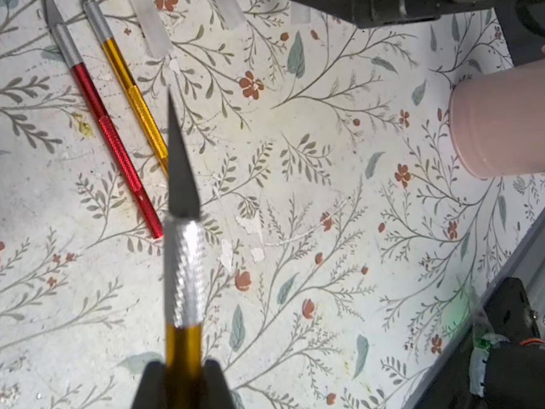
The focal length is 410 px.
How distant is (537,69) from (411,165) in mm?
122

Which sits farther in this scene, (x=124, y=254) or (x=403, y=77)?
(x=403, y=77)

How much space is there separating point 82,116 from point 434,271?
31.4 centimetres

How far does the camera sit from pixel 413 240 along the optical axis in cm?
37.4

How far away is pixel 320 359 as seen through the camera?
29.8 cm

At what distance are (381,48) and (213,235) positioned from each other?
222mm

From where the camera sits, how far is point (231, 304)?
251 millimetres

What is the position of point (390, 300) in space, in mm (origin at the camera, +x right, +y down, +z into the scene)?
(83, 65, 350)

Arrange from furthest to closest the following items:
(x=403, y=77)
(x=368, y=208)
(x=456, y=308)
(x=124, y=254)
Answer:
1. (x=456, y=308)
2. (x=403, y=77)
3. (x=368, y=208)
4. (x=124, y=254)

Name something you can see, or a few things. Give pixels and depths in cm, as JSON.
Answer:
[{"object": "gold knife", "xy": [184, 281], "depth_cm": 8.0}, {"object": "red knife", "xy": [106, 125], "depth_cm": 19.4}, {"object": "pink cup", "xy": [532, 112], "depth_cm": 37.8}]

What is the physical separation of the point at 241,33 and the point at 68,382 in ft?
0.70

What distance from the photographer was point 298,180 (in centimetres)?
29.1

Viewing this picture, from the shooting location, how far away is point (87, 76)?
0.612 feet

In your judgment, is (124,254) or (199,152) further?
(199,152)

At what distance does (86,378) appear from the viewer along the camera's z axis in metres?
0.19

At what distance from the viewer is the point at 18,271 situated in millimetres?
171

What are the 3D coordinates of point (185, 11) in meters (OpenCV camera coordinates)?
(-0.053, -0.110, 0.234)

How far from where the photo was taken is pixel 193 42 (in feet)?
0.78
